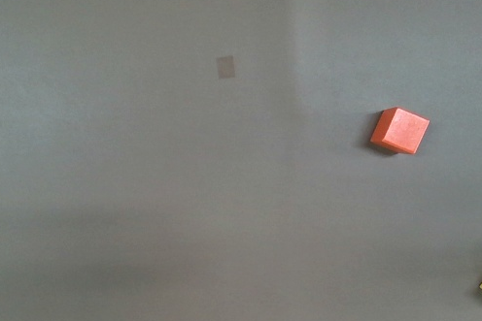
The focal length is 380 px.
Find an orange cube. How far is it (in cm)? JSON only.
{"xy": [399, 129], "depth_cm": 49.5}
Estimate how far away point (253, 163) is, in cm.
55.1
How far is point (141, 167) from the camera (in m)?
0.554
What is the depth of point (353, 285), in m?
0.581
